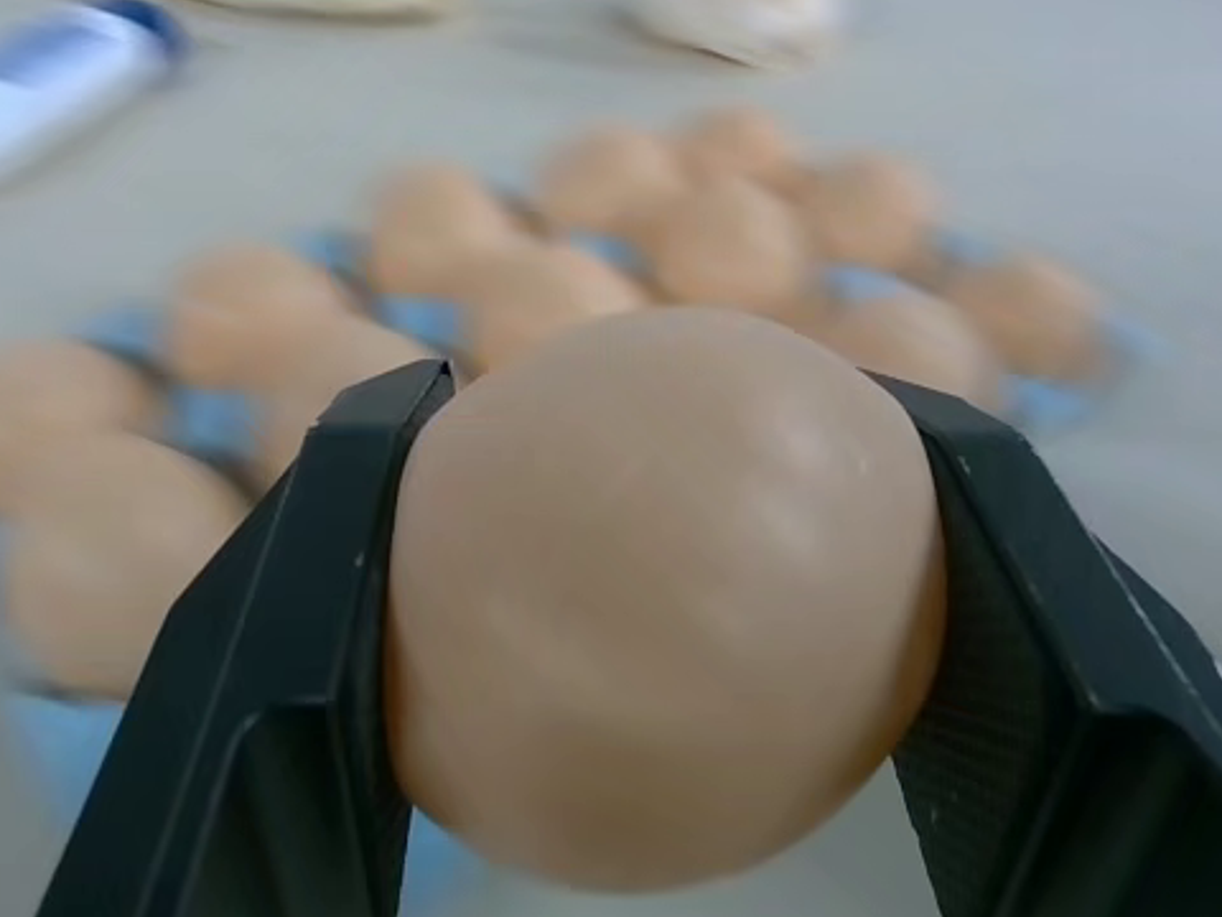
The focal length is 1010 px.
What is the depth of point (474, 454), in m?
0.070
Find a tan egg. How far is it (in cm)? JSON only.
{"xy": [668, 561], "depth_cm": 6.4}
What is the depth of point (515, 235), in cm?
25.3
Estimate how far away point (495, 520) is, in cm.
6.6
